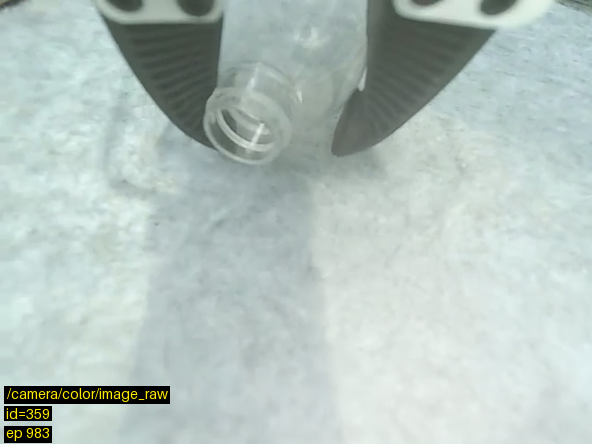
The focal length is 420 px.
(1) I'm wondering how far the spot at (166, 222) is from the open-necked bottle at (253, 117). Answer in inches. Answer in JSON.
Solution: {"result_in": 1.3}
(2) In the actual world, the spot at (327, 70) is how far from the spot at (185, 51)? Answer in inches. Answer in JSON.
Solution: {"result_in": 1.4}
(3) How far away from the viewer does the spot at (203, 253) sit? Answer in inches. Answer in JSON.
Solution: {"result_in": 3.8}
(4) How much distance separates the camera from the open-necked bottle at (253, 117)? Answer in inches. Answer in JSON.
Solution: {"result_in": 4.0}
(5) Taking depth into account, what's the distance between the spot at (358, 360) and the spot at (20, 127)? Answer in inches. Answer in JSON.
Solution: {"result_in": 4.3}
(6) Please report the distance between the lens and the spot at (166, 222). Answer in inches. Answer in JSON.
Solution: {"result_in": 4.0}
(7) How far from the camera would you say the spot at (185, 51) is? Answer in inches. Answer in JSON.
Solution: {"result_in": 3.6}
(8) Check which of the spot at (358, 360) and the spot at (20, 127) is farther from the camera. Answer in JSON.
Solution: {"result": "spot at (20, 127)"}
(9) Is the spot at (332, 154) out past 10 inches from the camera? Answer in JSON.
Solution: {"result": false}
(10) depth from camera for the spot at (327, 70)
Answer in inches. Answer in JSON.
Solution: {"result_in": 4.0}
